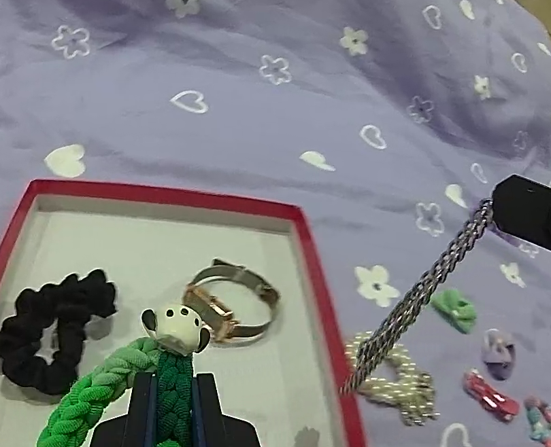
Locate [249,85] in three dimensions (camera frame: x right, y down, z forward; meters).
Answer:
(-0.025, -0.162, 0.479)

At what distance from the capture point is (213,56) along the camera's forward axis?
47.0cm

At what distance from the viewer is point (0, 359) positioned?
0.615 ft

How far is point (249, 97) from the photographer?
465 millimetres

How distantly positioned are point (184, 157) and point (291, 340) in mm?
192

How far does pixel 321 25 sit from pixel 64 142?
1.246 feet

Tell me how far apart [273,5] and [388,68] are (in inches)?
7.45

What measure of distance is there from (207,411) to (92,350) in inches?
6.01

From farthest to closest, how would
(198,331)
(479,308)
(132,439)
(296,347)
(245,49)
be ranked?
(245,49) > (479,308) > (296,347) > (198,331) > (132,439)

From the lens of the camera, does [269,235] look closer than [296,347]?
No

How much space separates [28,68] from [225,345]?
331 mm

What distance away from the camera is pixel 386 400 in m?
0.256

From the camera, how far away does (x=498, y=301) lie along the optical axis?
408 millimetres

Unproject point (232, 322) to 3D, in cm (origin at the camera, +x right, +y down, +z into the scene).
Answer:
(-2.5, 5.8, 24.3)

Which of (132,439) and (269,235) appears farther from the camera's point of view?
(269,235)

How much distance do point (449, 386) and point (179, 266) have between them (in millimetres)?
230

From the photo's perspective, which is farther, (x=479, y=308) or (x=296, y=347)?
(x=479, y=308)

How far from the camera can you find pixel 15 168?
0.299 metres

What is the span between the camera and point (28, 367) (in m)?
0.181

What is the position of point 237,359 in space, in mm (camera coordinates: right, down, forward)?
(-21, 82, 246)

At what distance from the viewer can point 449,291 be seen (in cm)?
35.3

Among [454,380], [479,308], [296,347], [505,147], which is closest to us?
[296,347]

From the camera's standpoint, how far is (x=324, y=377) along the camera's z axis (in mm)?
253
